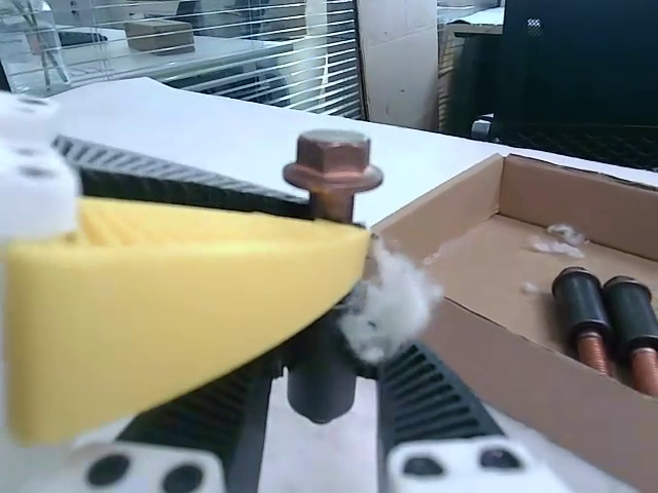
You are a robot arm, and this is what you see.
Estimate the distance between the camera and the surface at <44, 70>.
I'd estimate 69.3 centimetres.
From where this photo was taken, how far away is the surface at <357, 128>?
I'd estimate 48.8 centimetres.
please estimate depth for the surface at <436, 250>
Roughly 26.0 centimetres from the viewpoint.
